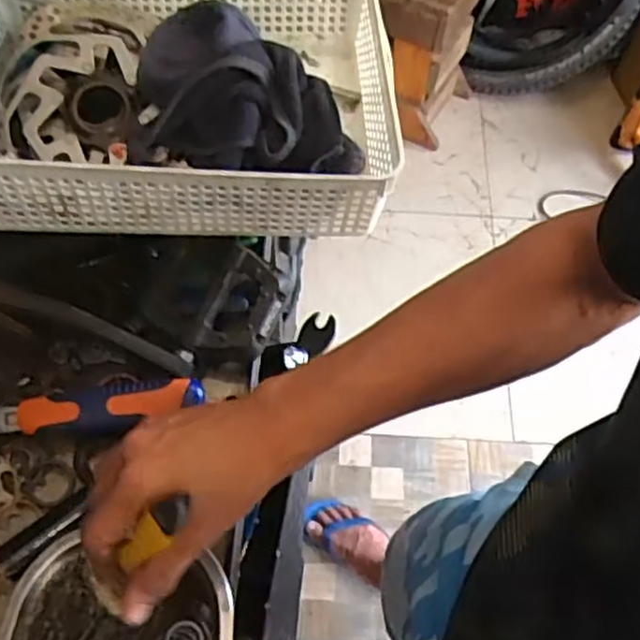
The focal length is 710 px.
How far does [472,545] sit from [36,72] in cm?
50.3

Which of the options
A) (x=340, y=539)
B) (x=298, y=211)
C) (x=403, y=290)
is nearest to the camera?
(x=298, y=211)

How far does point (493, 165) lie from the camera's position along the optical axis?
1857 mm

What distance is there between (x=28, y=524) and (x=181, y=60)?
0.368 meters

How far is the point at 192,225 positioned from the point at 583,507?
33.3cm

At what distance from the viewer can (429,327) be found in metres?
0.425

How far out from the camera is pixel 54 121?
537 mm

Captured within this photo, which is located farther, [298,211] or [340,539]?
[340,539]

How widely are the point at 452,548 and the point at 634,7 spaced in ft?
5.306

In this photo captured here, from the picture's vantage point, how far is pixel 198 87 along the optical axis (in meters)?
0.512

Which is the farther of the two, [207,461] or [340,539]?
[340,539]

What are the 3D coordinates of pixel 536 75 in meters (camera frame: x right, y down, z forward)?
(0.568, -0.642, 1.882)

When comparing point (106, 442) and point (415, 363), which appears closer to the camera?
point (415, 363)

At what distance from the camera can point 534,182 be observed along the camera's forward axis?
5.975ft

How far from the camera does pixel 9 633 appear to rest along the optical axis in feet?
1.532

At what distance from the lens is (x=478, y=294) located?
0.426m

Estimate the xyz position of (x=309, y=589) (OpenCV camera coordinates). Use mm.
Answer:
(-20, 499, 1309)

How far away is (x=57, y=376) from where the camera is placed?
574 millimetres

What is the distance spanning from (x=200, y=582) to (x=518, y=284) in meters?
0.296

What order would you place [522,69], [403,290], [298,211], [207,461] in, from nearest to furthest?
[207,461] < [298,211] < [403,290] < [522,69]

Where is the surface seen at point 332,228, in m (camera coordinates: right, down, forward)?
(0.010, -0.071, 0.551)

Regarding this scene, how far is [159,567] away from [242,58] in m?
0.349

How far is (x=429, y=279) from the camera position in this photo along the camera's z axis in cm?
167.6
